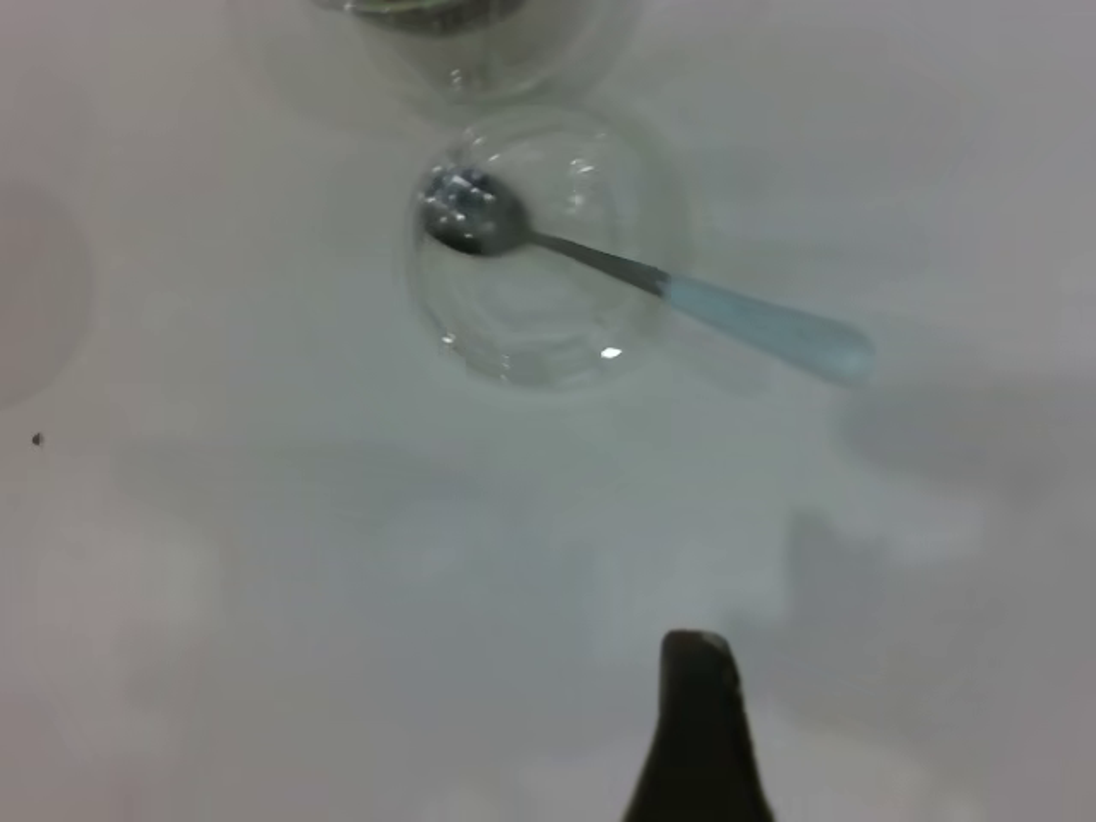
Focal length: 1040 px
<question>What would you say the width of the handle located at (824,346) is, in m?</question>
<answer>0.014 metres</answer>
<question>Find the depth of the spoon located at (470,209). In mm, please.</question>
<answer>339 millimetres</answer>
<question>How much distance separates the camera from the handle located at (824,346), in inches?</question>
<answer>12.3 inches</answer>
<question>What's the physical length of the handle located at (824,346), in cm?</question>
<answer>6.5 centimetres</answer>
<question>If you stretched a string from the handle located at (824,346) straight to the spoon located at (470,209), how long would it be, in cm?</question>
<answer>12.0 centimetres</answer>
